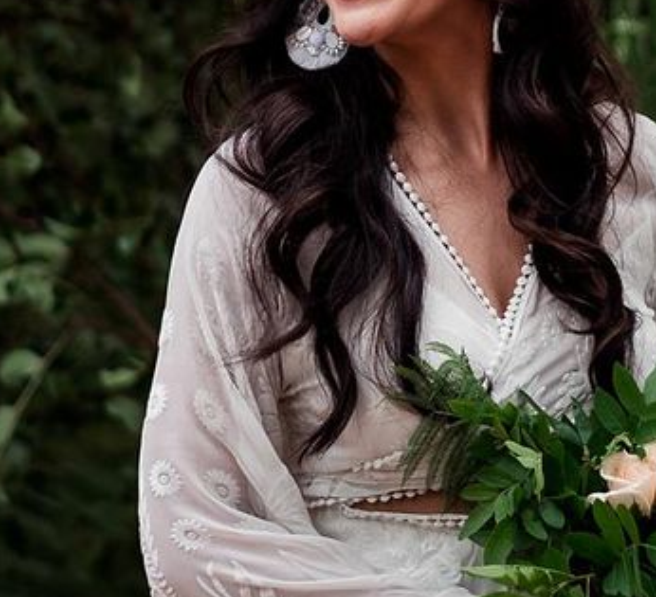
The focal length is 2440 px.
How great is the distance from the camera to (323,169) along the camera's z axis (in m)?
2.18

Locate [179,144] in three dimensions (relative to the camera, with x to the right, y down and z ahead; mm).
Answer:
(-246, -254, 4051)

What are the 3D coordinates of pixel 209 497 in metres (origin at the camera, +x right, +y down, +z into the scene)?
(-0.10, 0.17, 2.08)

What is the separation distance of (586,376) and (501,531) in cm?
30

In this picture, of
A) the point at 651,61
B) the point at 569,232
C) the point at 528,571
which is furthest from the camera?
the point at 651,61

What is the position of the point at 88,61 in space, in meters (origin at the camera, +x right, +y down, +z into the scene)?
(-0.39, -0.39, 4.00)

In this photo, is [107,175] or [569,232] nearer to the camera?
[569,232]

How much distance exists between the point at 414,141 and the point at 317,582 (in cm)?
45

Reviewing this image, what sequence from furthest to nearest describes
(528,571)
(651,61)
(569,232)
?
(651,61) → (569,232) → (528,571)

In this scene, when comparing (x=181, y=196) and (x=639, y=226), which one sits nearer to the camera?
(x=639, y=226)

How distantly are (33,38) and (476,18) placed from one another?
5.89 feet

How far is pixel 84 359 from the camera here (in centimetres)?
381

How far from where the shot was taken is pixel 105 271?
3807 millimetres

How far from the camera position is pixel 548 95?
7.57 feet

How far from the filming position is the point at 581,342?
2190 mm

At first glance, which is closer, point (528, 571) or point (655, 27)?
point (528, 571)

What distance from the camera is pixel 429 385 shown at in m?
2.06

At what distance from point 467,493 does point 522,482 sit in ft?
0.18

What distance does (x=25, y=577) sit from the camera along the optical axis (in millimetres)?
3966

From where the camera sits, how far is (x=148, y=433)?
2.10 meters

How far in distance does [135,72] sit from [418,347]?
1.86m

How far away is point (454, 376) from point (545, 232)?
21cm

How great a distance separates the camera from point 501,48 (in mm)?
2288
